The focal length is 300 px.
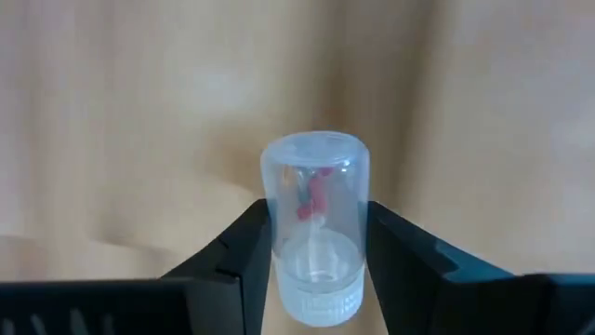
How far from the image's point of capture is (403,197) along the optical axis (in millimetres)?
172

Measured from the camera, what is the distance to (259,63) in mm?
154

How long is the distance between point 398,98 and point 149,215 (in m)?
0.151

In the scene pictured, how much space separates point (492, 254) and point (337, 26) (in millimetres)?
161

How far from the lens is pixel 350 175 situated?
9.5 cm

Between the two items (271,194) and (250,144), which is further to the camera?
(250,144)

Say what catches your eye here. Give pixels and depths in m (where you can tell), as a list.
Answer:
- small clear bottle [315, 223]
- cap [280, 251]: 0.099 m

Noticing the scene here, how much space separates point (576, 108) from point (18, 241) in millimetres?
321

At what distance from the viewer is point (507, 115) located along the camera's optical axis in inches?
6.46

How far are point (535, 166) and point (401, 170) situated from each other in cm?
7.8

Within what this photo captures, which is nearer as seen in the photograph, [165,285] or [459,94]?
[165,285]

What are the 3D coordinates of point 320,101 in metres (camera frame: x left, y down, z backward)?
(-0.013, -0.035, -0.159)

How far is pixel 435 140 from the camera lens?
16.5 cm

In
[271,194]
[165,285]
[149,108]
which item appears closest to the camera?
[165,285]

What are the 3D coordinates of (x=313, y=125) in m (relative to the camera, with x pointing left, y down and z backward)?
(-0.009, -0.023, -0.161)

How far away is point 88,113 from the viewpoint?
15.7cm

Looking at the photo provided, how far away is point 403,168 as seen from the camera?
0.551 feet

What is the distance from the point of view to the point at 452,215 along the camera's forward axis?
176 mm
